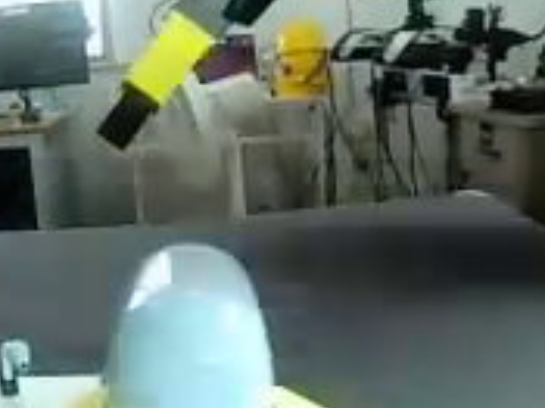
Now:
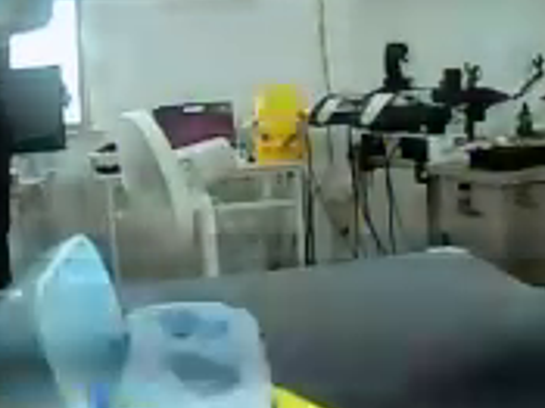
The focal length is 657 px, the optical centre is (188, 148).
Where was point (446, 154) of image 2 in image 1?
[468, 93]
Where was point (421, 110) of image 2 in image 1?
[444, 49]
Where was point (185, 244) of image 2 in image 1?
[212, 179]
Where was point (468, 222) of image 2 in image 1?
[488, 162]
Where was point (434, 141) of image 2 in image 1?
[456, 80]
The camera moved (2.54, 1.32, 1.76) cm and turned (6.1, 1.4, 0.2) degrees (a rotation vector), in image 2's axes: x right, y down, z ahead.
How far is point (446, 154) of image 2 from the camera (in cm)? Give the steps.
Same point in image 1: (468, 93)
Lens distortion: too large to triangulate
Depth by eye ≈ 176.6 cm
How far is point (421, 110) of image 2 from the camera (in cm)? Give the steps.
Same point in image 1: (444, 49)
Lens distortion: too large to triangulate
Depth by eye ≈ 175.3 cm
